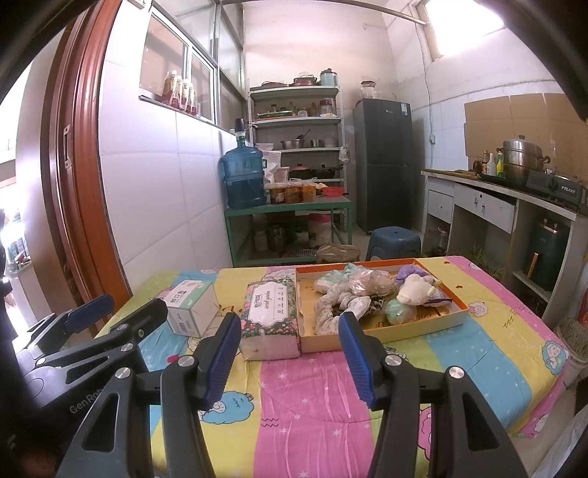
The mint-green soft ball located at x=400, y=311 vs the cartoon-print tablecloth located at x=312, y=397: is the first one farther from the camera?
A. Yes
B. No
A. Yes
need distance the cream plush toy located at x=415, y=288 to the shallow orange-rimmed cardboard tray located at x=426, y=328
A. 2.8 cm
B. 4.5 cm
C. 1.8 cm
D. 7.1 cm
D. 7.1 cm
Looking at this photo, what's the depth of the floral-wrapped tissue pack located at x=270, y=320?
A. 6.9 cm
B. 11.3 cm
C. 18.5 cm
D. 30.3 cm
D. 30.3 cm
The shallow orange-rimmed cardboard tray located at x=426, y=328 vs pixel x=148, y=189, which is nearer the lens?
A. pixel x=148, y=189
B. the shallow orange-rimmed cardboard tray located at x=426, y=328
B. the shallow orange-rimmed cardboard tray located at x=426, y=328
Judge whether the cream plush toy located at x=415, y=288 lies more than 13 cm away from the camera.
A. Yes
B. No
A. Yes
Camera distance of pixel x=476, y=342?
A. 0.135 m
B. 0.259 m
B. 0.259 m
